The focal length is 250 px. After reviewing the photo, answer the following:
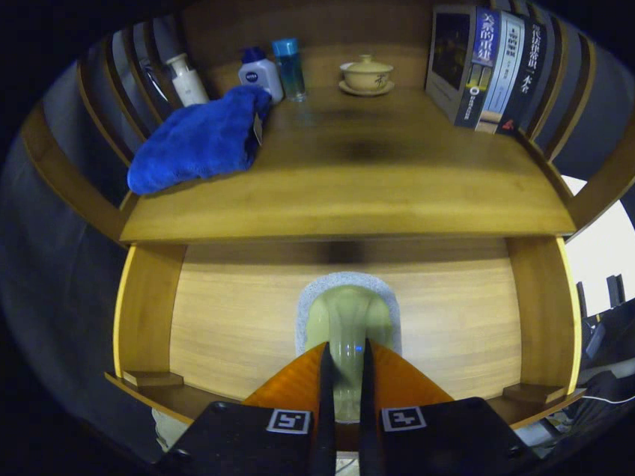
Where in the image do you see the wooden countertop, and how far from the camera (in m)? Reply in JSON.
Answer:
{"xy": [355, 194], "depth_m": 0.222}

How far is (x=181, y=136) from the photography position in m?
0.238

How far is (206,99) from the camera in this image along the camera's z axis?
334 mm

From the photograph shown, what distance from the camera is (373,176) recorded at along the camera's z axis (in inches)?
9.14

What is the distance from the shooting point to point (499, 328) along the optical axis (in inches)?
9.34

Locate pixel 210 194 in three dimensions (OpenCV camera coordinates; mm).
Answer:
(-121, -56, 254)

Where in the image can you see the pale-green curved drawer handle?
(347, 321)

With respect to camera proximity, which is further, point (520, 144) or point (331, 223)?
point (520, 144)

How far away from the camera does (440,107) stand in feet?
0.986

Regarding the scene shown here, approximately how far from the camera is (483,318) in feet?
0.822

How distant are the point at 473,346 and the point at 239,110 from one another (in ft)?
1.433

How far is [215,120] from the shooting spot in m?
0.237

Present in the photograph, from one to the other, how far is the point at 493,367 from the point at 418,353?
0.377 ft

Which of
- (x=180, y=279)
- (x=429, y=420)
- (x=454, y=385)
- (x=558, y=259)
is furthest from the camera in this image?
(x=180, y=279)

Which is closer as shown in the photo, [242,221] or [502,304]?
[242,221]

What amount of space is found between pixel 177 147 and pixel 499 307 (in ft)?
1.528

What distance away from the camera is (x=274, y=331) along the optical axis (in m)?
0.291

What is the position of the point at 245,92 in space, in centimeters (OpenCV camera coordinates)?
(-10.1, -21.6, 25.4)

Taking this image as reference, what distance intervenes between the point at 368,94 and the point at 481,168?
226 millimetres
